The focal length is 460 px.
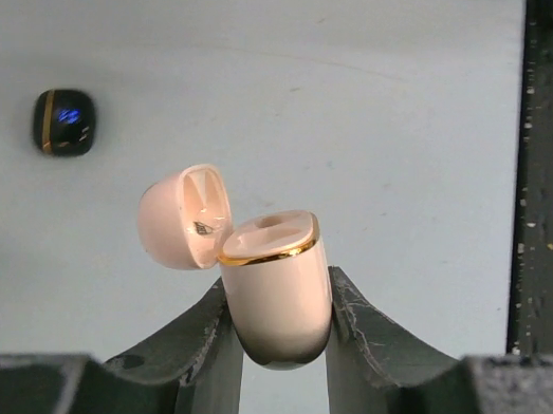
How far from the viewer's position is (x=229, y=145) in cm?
35.6

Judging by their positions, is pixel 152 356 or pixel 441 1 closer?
pixel 152 356

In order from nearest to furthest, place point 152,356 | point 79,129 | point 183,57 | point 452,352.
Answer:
point 152,356 < point 452,352 < point 79,129 < point 183,57

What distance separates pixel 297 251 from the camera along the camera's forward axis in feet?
0.301

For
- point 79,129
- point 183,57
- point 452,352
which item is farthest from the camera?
point 183,57

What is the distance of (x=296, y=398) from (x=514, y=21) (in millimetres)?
362

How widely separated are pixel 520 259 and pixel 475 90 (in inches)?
5.63

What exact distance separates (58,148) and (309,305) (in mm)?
300

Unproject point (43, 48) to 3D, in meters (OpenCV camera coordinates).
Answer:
(-0.190, -0.130, 0.380)

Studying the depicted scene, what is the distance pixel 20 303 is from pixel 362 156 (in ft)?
0.884

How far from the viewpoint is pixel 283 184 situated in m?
0.347

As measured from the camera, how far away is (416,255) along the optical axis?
33.2 cm

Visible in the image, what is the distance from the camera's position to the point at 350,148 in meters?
0.356

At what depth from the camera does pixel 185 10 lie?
15.41 inches

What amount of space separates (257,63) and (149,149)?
112 mm

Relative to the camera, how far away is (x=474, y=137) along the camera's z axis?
0.360 meters

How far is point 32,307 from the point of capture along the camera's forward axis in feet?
1.047

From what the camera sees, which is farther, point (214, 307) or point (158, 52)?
point (158, 52)

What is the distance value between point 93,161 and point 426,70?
0.277 m

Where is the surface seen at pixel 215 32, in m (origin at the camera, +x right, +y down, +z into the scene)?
(-0.051, -0.146, 0.385)

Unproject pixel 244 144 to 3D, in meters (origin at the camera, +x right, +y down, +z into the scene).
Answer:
(-0.024, -0.049, 0.356)

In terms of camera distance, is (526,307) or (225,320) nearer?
(225,320)

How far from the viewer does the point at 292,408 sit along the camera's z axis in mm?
301
